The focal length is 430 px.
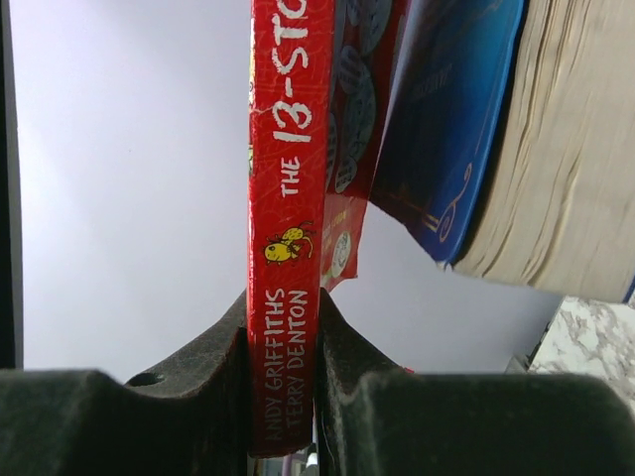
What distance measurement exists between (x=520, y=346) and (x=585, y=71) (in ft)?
2.761

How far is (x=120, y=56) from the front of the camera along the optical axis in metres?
0.606

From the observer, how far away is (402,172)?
0.506 feet

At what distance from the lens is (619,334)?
1.977 ft

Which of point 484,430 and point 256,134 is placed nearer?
point 484,430

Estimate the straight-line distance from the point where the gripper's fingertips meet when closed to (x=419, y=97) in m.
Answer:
0.082

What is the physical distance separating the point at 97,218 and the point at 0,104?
7.054 feet

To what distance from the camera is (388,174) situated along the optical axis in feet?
0.592

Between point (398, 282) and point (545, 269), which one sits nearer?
point (545, 269)

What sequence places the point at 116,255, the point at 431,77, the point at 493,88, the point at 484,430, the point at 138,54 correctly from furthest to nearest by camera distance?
1. the point at 116,255
2. the point at 138,54
3. the point at 431,77
4. the point at 493,88
5. the point at 484,430

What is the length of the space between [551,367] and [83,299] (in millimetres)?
818

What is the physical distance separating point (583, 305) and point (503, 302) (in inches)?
5.04

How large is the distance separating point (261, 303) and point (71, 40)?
674 millimetres

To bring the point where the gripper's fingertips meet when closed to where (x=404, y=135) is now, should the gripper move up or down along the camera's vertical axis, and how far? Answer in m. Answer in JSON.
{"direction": "up", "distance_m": 0.058}

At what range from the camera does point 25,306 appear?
762mm

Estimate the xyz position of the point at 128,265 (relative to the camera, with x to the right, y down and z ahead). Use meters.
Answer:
(-0.326, 0.047, 0.729)

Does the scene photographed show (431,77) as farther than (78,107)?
No

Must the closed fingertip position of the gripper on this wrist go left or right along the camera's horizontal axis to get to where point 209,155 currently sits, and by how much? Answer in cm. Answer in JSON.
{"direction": "left", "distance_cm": 15.5}

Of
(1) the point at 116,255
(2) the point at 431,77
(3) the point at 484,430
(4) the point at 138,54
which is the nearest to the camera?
(3) the point at 484,430

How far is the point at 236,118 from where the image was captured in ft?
2.099

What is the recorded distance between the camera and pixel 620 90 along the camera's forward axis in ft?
0.249

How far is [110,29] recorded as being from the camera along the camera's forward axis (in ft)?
1.948

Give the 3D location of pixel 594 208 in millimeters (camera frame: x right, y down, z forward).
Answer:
(51, -5, 80)

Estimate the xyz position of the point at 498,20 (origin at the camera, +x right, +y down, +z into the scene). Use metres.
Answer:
(0.034, -0.041, 0.082)

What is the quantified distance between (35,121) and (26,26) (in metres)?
0.132

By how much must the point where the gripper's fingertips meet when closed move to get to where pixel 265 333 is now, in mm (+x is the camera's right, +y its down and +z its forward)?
(-1, 2, -52)

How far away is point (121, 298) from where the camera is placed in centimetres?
75.6
